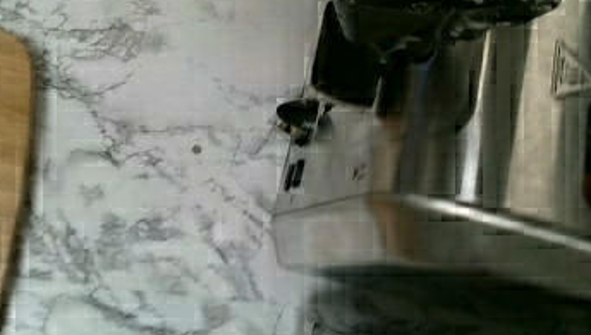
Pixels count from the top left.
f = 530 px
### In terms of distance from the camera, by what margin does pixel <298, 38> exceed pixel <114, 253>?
About 53mm.

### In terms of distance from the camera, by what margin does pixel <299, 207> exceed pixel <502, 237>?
About 92mm.

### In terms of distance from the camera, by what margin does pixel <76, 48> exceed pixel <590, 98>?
About 139mm.

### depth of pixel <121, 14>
About 331mm.

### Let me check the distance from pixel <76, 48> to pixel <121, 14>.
About 35mm.

